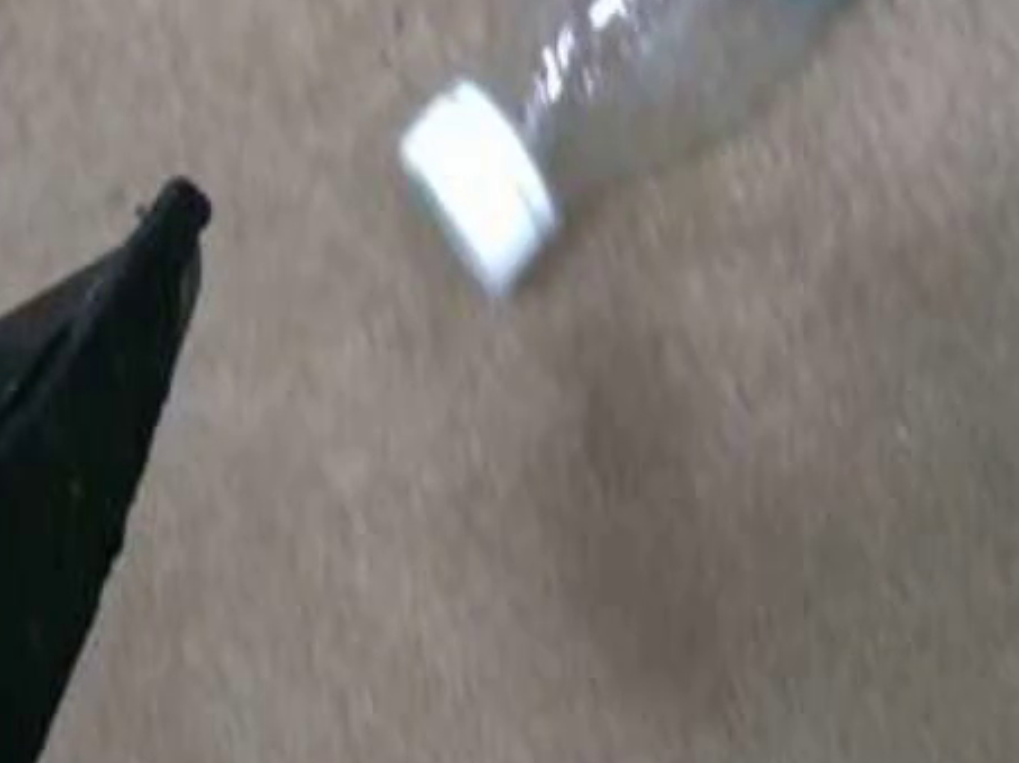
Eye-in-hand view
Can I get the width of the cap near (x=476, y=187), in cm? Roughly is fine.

2 centimetres.

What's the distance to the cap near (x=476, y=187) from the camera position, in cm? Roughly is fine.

22 centimetres.

